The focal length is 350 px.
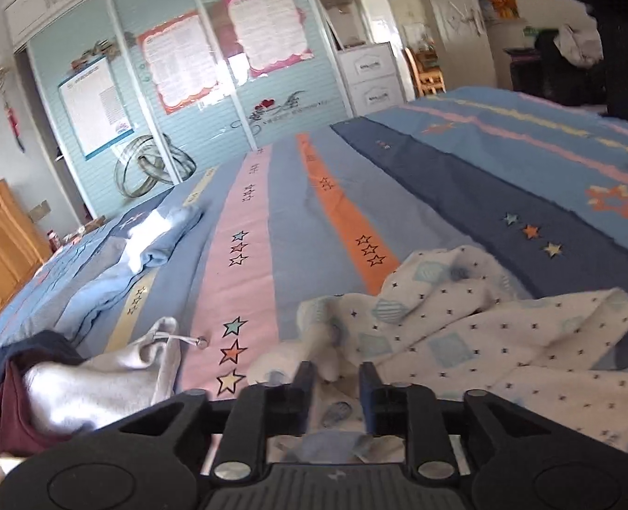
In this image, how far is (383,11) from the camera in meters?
2.62

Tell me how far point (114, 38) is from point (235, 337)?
7.941 feet

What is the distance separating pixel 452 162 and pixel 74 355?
0.75m

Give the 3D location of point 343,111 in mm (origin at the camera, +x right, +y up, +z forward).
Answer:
(188, 1004, 2267)

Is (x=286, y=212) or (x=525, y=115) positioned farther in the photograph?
(x=525, y=115)

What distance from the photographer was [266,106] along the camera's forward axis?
85.34 inches

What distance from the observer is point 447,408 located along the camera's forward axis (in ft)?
0.28

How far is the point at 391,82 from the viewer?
87.20 inches

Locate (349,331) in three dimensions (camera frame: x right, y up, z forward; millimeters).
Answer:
(27, -58, 259)

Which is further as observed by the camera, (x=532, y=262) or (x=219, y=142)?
(x=219, y=142)

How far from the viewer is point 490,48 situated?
1.97 meters

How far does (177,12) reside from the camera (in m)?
1.75

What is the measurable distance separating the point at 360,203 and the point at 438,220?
16.7 centimetres

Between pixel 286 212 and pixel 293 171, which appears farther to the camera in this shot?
pixel 293 171

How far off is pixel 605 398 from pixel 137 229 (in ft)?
3.93

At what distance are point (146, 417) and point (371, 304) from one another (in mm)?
215

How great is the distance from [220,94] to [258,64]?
313 mm

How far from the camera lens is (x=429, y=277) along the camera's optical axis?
0.27 meters

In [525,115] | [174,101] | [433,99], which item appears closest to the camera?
[525,115]

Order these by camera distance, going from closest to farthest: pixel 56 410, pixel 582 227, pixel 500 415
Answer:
pixel 500 415 < pixel 56 410 < pixel 582 227

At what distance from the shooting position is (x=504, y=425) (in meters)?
0.07

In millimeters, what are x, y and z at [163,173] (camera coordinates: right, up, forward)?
(-1042, 579, 2214)

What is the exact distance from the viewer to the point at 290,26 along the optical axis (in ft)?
6.36
